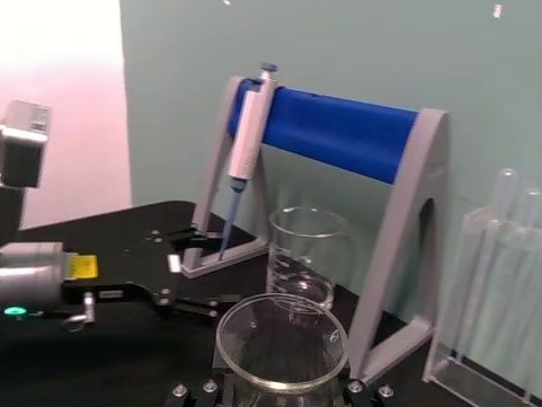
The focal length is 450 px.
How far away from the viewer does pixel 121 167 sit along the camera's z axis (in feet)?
3.580

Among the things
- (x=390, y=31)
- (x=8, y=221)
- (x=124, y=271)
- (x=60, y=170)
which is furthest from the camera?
(x=60, y=170)

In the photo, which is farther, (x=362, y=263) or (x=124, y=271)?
(x=362, y=263)

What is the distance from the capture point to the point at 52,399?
398 mm

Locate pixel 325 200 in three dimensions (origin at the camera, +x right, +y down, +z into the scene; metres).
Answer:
(0.076, -0.005, 0.629)

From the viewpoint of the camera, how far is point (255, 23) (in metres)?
0.661

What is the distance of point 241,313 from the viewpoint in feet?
0.554

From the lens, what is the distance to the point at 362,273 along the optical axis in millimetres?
597

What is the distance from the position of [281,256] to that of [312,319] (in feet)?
1.146

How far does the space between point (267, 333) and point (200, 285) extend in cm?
43.8

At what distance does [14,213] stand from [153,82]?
681 mm

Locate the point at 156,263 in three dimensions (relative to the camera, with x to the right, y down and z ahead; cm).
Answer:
(-10.1, 5.3, 38.8)

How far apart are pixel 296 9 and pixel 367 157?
0.277 metres

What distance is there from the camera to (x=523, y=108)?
41.3 cm

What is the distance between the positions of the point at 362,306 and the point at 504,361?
0.180 m

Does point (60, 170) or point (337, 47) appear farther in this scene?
point (60, 170)

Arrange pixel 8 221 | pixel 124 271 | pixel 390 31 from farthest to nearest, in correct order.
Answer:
1. pixel 390 31
2. pixel 124 271
3. pixel 8 221

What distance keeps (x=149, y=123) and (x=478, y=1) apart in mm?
720

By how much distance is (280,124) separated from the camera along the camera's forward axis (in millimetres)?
512

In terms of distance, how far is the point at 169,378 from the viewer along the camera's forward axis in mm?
434

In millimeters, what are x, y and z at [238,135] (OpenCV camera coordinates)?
(-38, -79, 520)

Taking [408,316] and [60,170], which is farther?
[60,170]

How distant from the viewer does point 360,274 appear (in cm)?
60.1
